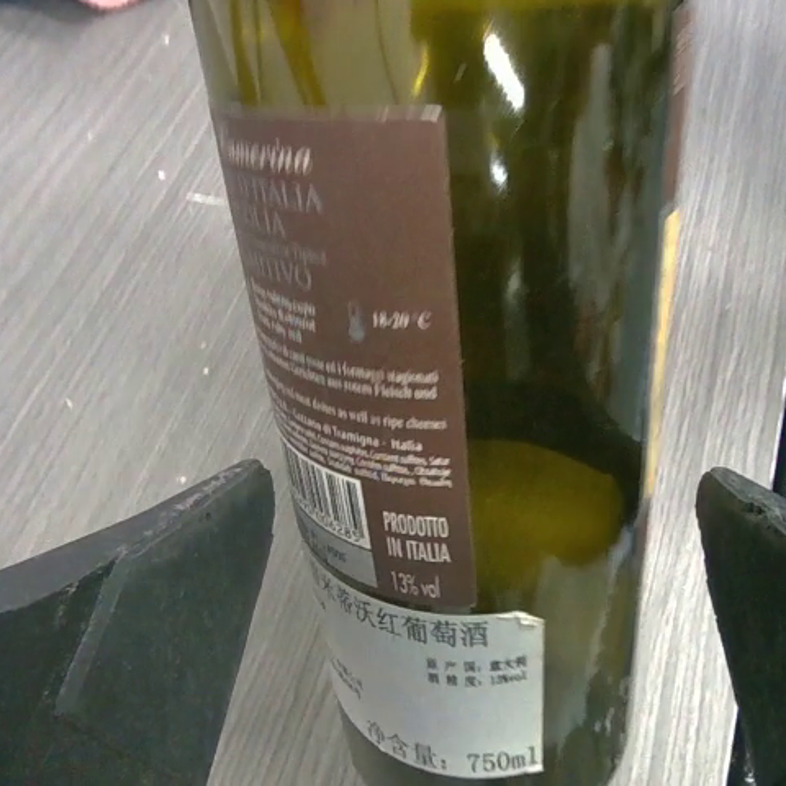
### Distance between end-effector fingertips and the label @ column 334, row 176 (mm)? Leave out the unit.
80

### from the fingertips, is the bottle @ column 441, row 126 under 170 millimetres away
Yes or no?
Yes

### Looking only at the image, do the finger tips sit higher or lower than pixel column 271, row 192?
Lower

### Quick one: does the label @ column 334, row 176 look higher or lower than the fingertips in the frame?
Higher

